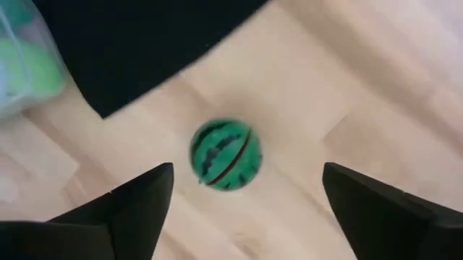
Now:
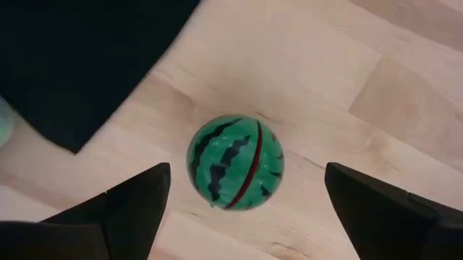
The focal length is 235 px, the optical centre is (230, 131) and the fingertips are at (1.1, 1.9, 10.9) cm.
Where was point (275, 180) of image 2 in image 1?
[252, 174]
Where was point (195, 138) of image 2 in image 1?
[202, 128]
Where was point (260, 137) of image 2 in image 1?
[248, 138]
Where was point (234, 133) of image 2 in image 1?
[230, 130]
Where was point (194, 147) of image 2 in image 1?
[199, 134]
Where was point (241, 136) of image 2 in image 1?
[234, 133]
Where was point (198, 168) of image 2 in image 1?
[198, 149]
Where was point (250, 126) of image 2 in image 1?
[243, 128]
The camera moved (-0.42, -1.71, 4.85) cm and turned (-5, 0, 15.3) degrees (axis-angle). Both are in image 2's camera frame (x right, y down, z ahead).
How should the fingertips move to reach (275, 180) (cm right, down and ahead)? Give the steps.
Same point in image 1: (252, 174)
Lens distortion: small
With the camera's turn undone = (252, 174) rotated by (5, 0, -15.3) degrees = (260, 146)
Disparity in y = 146 − 180 = -34 px
Pixels from centre = 146 − 131 = 15 px
Depth = (focal length × move down − pixels from centre × move ahead) / disparity = (235 × (-1.71) − 15 × 4.85) / (-34) = (-401.85 − 72.75) / (-34) = -474.6 / (-34) = 14.0 cm
Right of the camera = (x − centre x) × depth / focal length = (275 − 230) × 14.0 / 235 = 2.7 cm
Down from the camera = (y − centre y) × depth / focal length = (180 − 131) × 14.0 / 235 = 2.9 cm
From the fingertips = (right, down, depth) − fingertips = (2.7, 2.9, 14.0) − (1.1, 1.9, 10.9) = (1.6, 1.0, 3.1) cm
Between the fingers? no
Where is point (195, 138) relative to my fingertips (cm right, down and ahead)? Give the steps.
Same point in image 1: (202, 128)
Lens distortion: small
With the camera's turn undone = (202, 128) rotated by (5, 0, -15.3) degrees = (199, 115)
Disparity in y = 115 − 138 = -23 px
Pixels from centre = 115 − 131 = -16 px
Depth = (focal length × move down − pixels from centre × move ahead) / disparity = (235 × (-1.71) − (-16) × 4.85) / (-23) = (-401.85 − (-77.6)) / (-23) = -324.25 / (-23) = 14.1 cm
Right of the camera = (x − centre x) × depth / focal length = (195 − 230) × 14.1 / 235 = -2.1 cm
Down from the camera = (y − centre y) × depth / focal length = (138 − 131) × 14.1 / 235 = 0.4 cm
From the fingertips = (right, down, depth) − fingertips = (-2.1, 0.4, 14.1) − (1.1, 1.9, 10.9) = (-3.2, -1.5, 3.2) cm
Between the fingers? no
